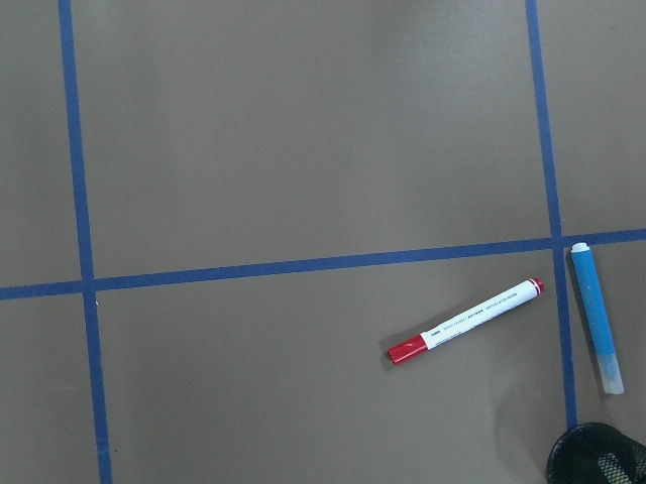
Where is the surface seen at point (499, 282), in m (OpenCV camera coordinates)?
(0.154, 0.034, 0.409)

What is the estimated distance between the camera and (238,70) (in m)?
0.396

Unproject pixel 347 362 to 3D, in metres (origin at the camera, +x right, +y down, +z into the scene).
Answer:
(0.021, 0.101, 0.399)

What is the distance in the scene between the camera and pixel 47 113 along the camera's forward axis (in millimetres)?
385

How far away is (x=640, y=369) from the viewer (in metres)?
0.417

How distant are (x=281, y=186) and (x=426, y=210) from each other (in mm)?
127

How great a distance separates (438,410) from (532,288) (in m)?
0.132

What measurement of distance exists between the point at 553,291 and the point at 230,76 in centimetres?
33.6

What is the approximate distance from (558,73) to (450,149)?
0.121 meters

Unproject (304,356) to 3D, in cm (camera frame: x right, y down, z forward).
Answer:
(-1.6, 9.5, 39.7)

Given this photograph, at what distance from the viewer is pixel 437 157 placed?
0.406m

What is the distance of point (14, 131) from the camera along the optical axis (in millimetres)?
383

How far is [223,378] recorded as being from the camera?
392 mm

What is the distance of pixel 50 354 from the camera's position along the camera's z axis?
38.3cm

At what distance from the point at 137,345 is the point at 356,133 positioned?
0.256 m

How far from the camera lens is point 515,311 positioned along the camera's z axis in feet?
1.344

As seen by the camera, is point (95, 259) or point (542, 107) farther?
point (542, 107)

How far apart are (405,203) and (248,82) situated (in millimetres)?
168

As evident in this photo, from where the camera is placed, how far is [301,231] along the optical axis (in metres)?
0.398
